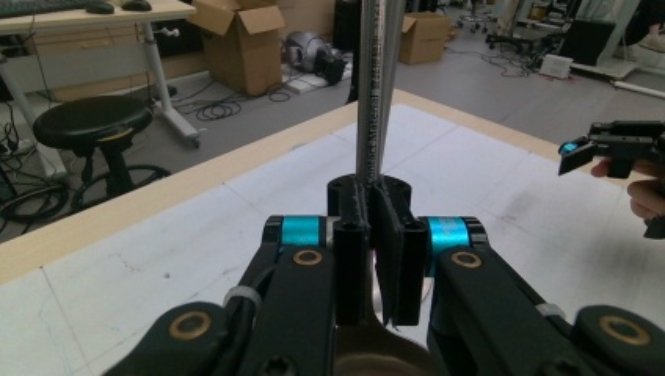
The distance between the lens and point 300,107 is 218.8 cm.
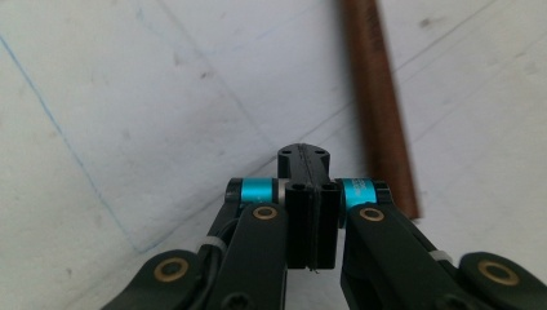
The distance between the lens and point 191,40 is 12.5 cm.
